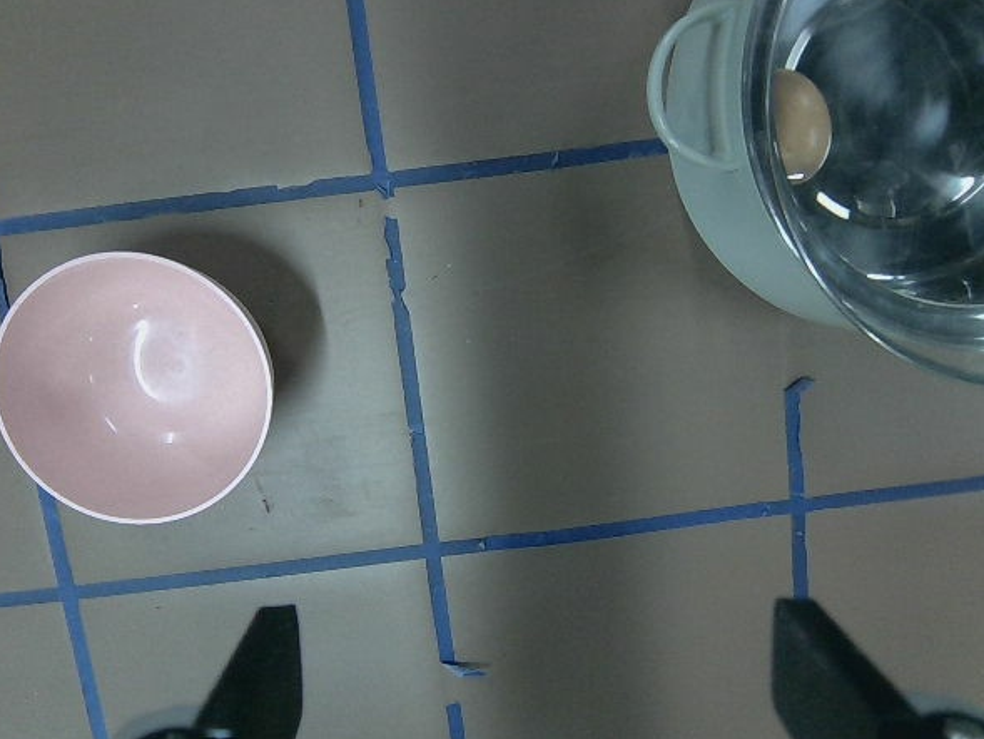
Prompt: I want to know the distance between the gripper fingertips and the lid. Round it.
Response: Approx. 39 centimetres

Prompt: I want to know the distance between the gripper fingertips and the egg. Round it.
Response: Approx. 32 centimetres

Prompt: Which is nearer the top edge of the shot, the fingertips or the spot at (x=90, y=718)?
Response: The fingertips

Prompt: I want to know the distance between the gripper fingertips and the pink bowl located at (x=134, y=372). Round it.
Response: Approx. 38 centimetres

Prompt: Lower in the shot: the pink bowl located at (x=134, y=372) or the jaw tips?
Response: The jaw tips

